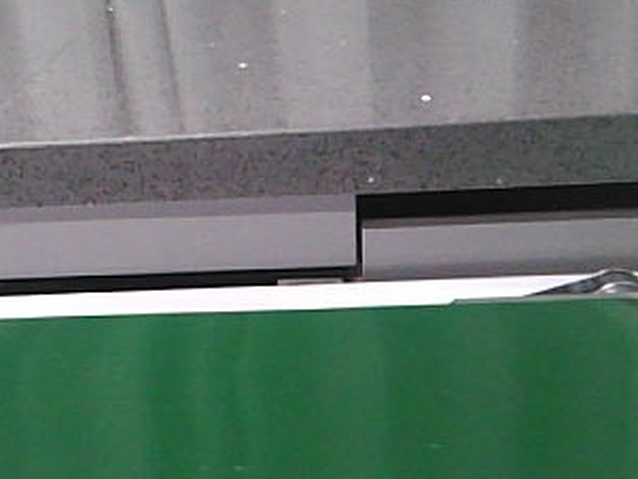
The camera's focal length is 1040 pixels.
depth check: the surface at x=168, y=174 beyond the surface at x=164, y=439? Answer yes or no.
yes

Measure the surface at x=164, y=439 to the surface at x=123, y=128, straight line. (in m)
0.298 m

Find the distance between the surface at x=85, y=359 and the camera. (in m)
0.398 m

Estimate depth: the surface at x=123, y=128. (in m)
0.606 m

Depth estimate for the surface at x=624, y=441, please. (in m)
0.341 m

